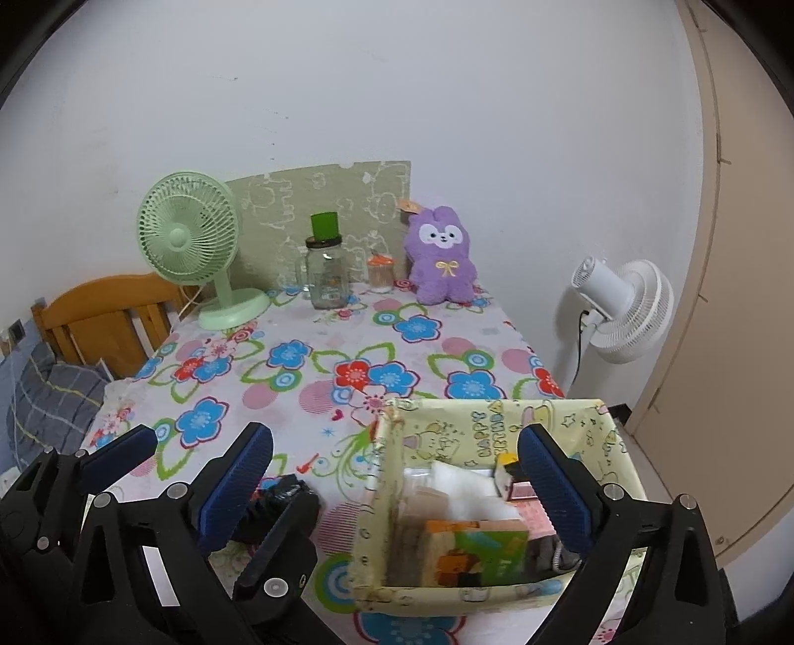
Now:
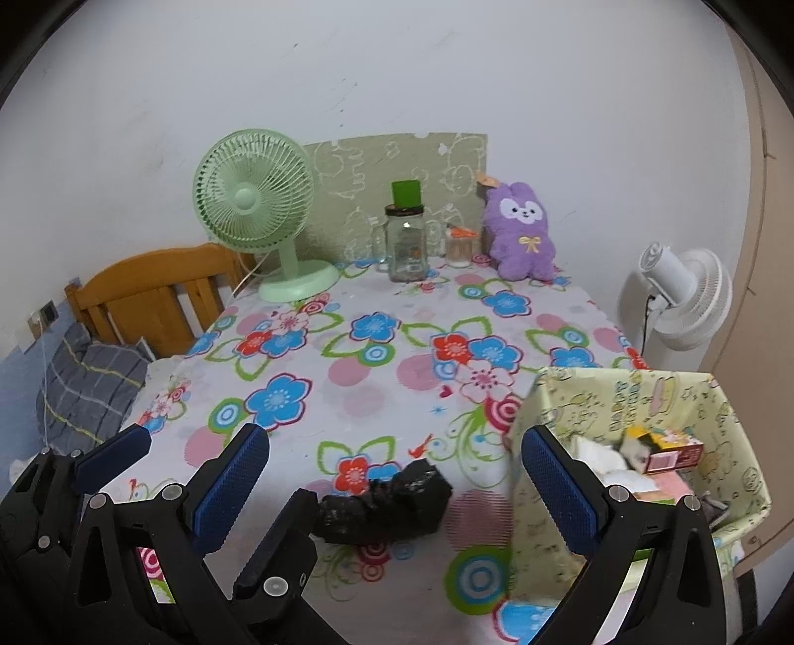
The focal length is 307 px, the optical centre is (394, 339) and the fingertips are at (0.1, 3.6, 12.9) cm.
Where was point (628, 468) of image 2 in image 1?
[497, 495]
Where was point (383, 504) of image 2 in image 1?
[262, 510]
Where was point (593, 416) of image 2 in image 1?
[455, 442]
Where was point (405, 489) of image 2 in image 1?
[275, 499]
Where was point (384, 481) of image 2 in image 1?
[266, 492]
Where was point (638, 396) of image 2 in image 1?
[504, 424]
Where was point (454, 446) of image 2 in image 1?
[336, 465]
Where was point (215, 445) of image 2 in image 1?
[151, 458]
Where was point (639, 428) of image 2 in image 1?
[511, 455]
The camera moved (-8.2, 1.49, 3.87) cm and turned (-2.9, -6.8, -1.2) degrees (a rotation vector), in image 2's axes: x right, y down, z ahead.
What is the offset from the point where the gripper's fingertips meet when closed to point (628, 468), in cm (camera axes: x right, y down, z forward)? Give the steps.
In image 1: (497, 495)
Lens distortion: too large to triangulate
Estimated depth ≈ 18.3 cm
Right of the camera ≈ 19.6 cm
Down from the camera ≈ 10.8 cm
From the fingertips = (right, down, depth) − fingertips = (19.6, 10.8, 18.3) − (0.1, 3.6, 12.9) = (19.5, 7.2, 5.4) cm
Between the fingers? no
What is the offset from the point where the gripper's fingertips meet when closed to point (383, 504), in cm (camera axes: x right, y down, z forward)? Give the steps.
In image 1: (262, 510)
Lens distortion: too large to triangulate
Estimated depth ≈ 19.7 cm
Right of the camera ≈ -0.8 cm
Down from the camera ≈ 11.8 cm
From the fingertips = (right, down, depth) − fingertips = (-0.8, 11.8, 19.7) − (0.1, 3.6, 12.9) = (-0.9, 8.2, 6.8) cm
Between the fingers? no
